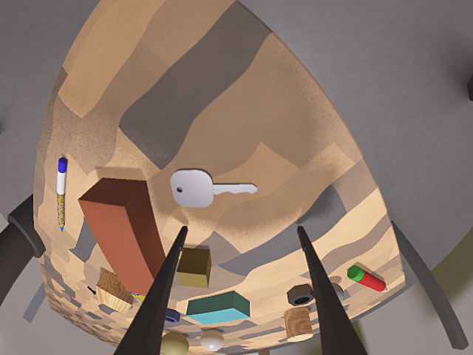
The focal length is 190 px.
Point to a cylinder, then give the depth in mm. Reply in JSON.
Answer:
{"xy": [298, 324], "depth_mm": 175}

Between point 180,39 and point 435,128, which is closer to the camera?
point 180,39

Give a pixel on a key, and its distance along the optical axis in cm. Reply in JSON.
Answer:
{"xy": [201, 187], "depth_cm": 11.3}

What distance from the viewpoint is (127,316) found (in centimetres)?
25.9

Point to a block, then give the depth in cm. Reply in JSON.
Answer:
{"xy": [195, 268], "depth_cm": 12.5}

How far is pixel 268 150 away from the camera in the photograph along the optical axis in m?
0.105

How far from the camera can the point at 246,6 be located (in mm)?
697

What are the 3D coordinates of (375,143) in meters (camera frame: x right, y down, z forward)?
(0.925, -0.225, 1.017)

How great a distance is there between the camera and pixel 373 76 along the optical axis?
82.0 centimetres

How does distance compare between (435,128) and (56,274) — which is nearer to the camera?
(56,274)

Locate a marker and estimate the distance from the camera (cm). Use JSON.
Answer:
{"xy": [366, 279], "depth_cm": 14.9}

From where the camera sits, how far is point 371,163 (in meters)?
1.080

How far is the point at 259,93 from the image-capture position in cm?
9.0

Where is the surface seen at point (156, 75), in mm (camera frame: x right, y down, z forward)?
(-43, -55, 85)

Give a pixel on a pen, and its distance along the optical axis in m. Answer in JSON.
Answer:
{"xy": [61, 190], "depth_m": 0.115}

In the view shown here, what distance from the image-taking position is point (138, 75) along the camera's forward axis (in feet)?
0.278

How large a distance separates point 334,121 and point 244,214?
82mm

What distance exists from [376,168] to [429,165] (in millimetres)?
732

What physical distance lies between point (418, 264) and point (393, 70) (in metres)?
1.421

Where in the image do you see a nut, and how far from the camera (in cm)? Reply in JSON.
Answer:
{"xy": [299, 293], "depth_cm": 16.0}

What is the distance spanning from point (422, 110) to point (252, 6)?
137.6cm

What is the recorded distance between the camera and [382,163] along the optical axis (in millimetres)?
1076
